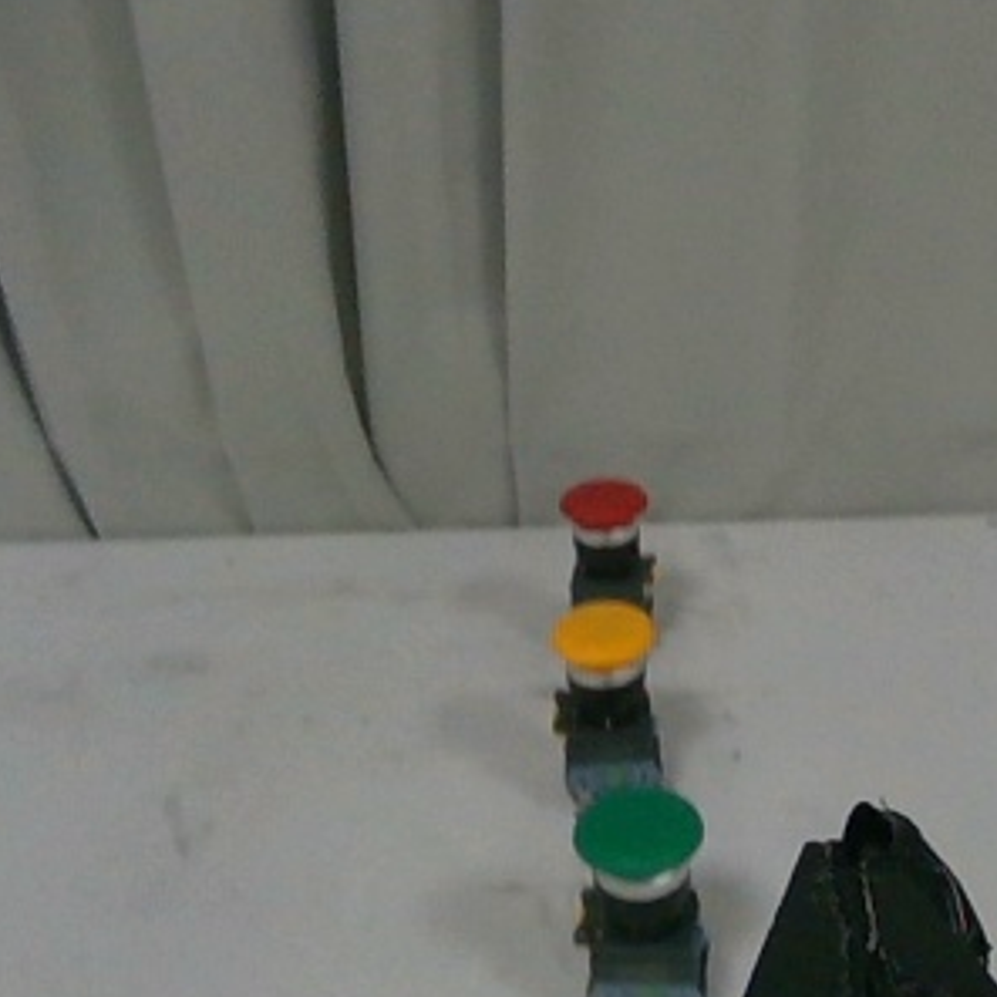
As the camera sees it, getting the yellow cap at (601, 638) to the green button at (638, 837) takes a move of 2 cm right, 5 cm down and 9 cm back.
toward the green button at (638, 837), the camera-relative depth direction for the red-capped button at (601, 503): closer
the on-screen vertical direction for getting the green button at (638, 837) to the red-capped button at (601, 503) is up
